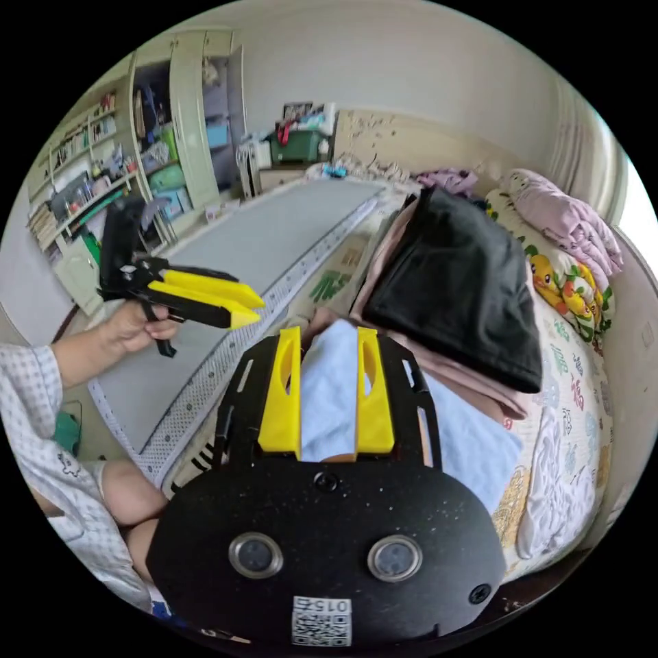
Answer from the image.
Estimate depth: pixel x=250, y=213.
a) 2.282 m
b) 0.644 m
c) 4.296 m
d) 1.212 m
b) 0.644 m
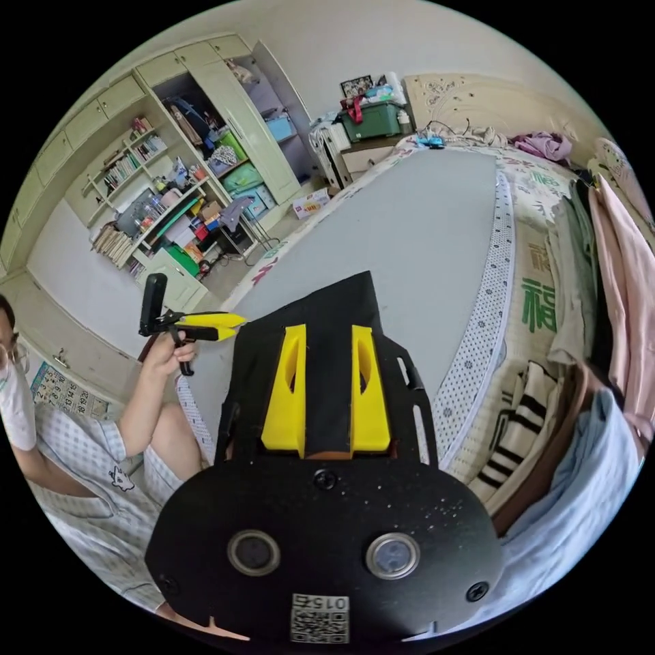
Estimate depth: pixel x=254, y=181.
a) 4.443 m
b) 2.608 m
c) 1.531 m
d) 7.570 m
c) 1.531 m
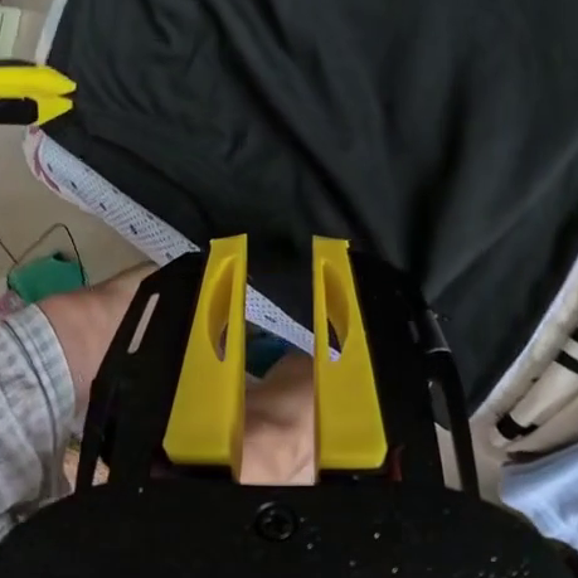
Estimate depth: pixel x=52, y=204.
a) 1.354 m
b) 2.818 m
a) 1.354 m
